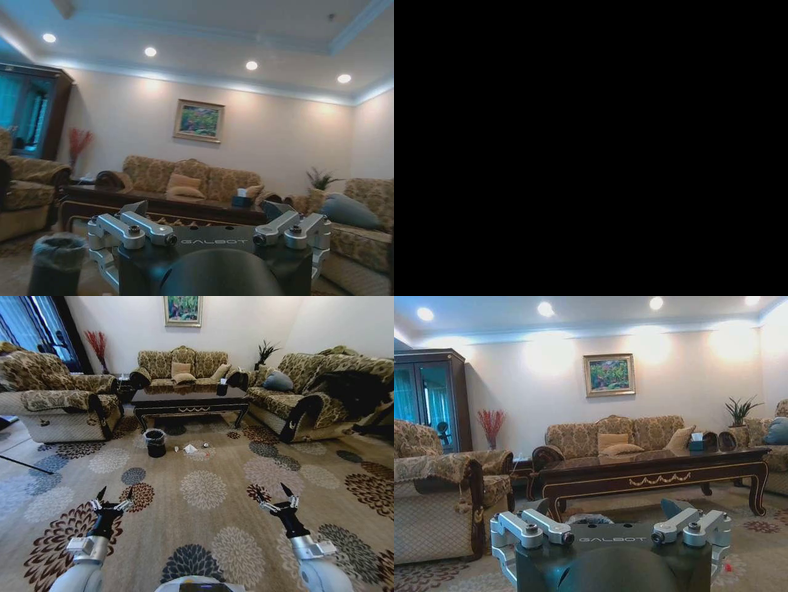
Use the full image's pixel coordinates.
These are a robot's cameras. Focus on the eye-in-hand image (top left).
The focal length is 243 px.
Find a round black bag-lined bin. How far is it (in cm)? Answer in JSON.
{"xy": [54, 267], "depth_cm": 112.8}
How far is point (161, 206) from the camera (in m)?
1.736
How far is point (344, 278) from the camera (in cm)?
178.0
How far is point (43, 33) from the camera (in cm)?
366.8
